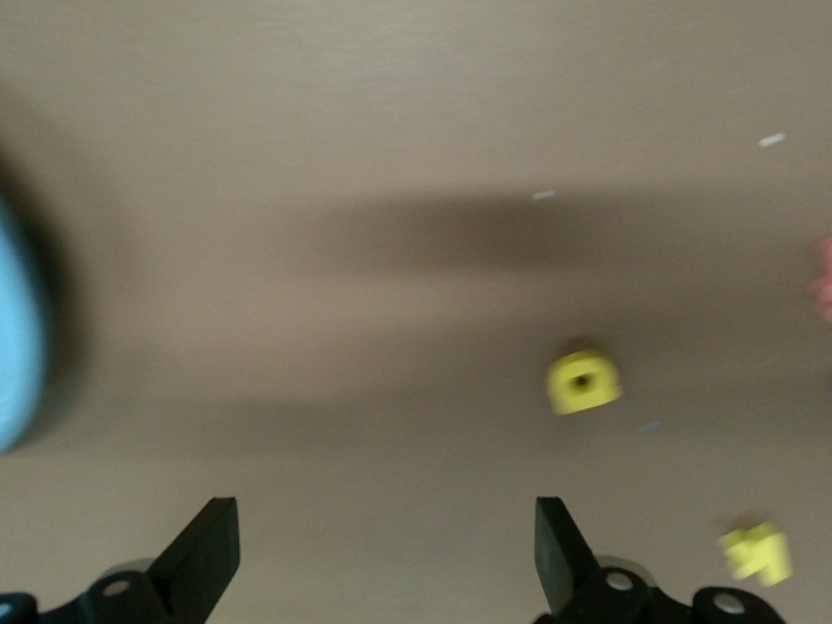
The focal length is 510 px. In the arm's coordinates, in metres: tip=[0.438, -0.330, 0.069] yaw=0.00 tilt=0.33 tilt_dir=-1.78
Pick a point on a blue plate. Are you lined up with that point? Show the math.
Blue plate: pixel (21, 302)
Going straight down, the gripper lands at: (409, 384)
Offset right in the image ≈ -0.152 m
Offset up in the image ≈ 0.051 m
Image right, in the arm's axes = (cos(yaw), sin(yaw)) = (cos(0.00), sin(0.00)) = (1.000, 0.000)
Image up, in the arm's axes = (-sin(yaw), cos(yaw)) = (0.000, 1.000)
Move = offset right × image right + offset up × image up = -0.152 × (1.000, 0.000) + 0.051 × (0.000, 1.000) = (-0.152, 0.051) m
Goal = tip + move = (0.438, -0.330) + (-0.152, 0.051) = (0.286, -0.279) m
Length of the move = √((-0.152)² + 0.051²) = 0.160 m
Lined up (within 0.02 m)? 0.160 ≥ 0.02, so no
